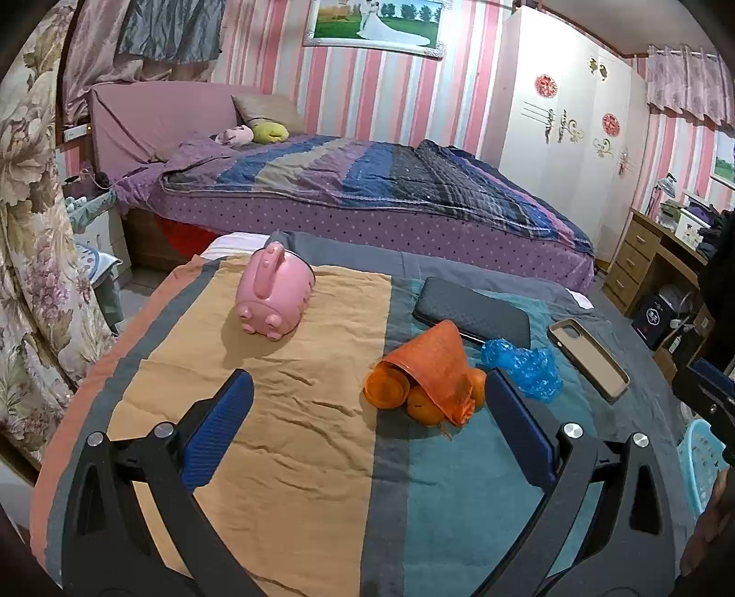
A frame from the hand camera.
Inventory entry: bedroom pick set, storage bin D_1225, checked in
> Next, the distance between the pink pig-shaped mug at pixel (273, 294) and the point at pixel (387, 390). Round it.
13 cm
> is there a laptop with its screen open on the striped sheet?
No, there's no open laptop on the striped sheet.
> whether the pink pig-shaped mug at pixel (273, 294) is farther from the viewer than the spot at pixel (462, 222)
No
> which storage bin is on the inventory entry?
The storage bin is D_1225.
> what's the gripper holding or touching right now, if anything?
Nothing, the jaws are open and empty.
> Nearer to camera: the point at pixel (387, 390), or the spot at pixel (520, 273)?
The point at pixel (387, 390)
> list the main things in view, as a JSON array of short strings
["pink mug-like object", "orange cloth-like item", "round orange items", "black case", "crumpled blue plastic", "phone case", "striped sheet", "bed", "wardrobe", "desk", "floral curtain", "framed picture"]
